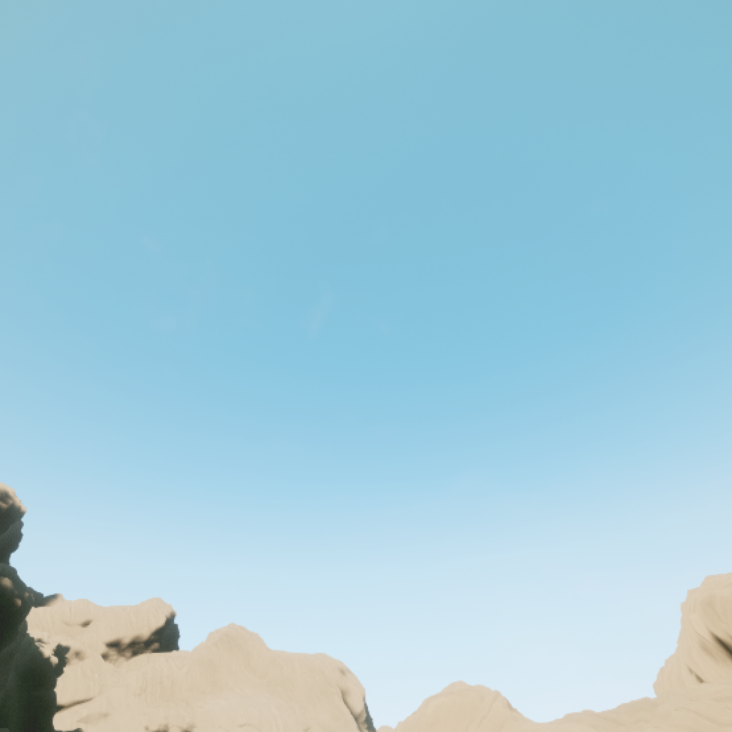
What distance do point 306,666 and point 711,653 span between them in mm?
71433

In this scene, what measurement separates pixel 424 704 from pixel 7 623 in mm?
34913

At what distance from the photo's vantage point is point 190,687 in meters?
76.5

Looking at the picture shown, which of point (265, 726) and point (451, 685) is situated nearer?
point (451, 685)

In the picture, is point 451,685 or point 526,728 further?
point 451,685

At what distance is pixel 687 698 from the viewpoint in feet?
73.9

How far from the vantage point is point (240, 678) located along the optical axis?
77.5 metres

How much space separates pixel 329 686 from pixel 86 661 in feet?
151

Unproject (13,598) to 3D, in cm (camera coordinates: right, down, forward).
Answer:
(-3030, 2004, 3737)

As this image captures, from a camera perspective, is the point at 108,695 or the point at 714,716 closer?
the point at 714,716

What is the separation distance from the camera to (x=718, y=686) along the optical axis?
879 inches

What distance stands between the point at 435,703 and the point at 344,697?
63808 millimetres

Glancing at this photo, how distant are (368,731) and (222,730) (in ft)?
81.9

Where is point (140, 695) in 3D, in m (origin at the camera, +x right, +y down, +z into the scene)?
(-38.64, 56.86, 73.88)

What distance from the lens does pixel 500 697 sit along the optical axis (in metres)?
21.5

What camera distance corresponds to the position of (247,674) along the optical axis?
78.4 m

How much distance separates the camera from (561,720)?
2286 centimetres

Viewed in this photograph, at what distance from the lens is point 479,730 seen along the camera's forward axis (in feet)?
69.4

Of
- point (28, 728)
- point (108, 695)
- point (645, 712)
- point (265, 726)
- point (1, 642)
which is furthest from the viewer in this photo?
point (108, 695)

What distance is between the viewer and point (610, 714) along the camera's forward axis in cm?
2250

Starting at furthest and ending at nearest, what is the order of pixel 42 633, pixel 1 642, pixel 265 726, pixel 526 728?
pixel 265 726 → pixel 42 633 → pixel 1 642 → pixel 526 728

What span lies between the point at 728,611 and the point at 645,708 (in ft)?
25.2

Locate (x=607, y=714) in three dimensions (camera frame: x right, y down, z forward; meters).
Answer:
(13.21, 18.91, 22.49)
